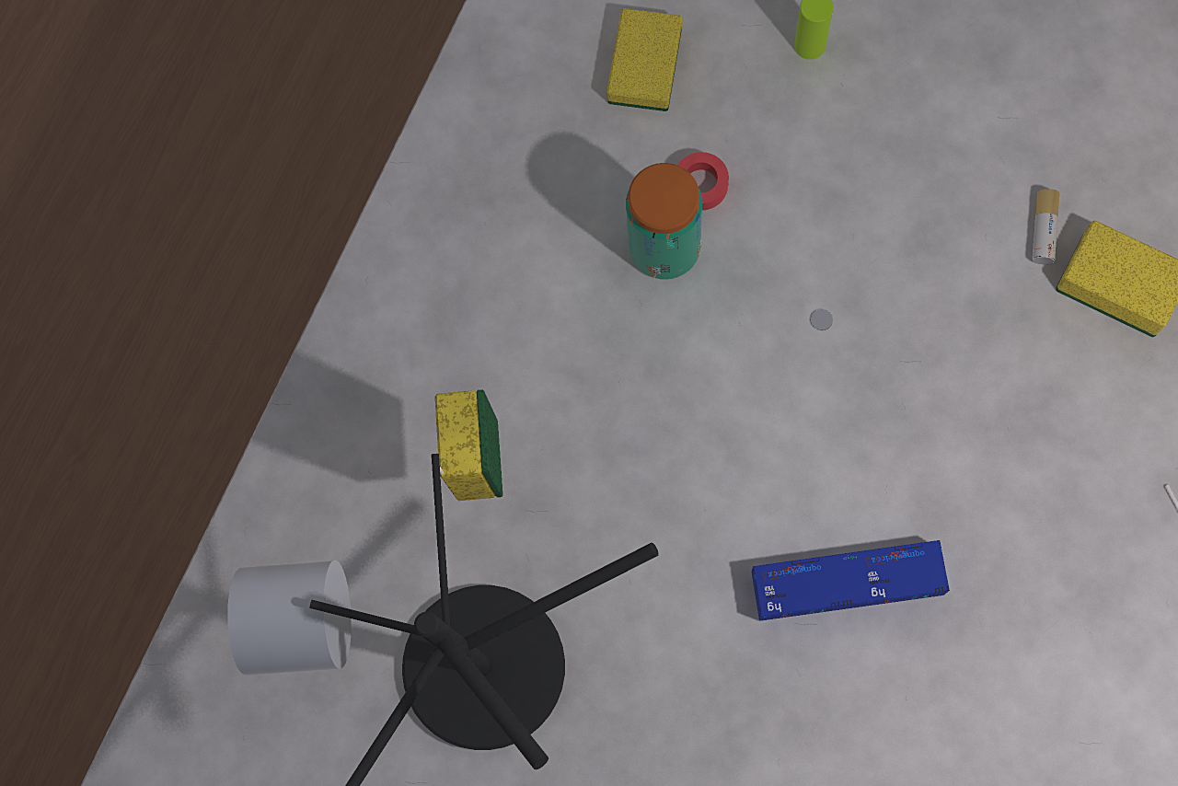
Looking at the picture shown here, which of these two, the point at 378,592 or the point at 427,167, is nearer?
the point at 378,592

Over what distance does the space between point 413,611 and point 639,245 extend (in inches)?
15.71

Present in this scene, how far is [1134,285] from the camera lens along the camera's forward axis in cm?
148.8

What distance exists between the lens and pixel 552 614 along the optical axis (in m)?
1.48

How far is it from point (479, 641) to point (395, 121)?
126.7cm

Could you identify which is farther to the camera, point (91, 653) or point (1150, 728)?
point (91, 653)

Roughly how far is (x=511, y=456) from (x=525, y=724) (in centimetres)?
25.2

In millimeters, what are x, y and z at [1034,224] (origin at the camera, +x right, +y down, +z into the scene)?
(429, -162, 1539)

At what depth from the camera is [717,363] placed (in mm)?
1531

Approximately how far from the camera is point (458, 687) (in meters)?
1.45

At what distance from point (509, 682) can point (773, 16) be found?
714 mm

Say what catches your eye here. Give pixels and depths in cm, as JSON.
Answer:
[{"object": "coin", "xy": [821, 319], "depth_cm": 153.5}]

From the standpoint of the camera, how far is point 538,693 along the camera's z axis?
1.45 meters

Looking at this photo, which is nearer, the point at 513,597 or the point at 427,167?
the point at 513,597

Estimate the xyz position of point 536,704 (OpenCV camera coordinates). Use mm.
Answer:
(-48, 281, 1445)

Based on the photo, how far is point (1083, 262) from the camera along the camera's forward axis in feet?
4.91

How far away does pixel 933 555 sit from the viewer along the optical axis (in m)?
1.44

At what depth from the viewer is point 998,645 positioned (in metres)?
1.45
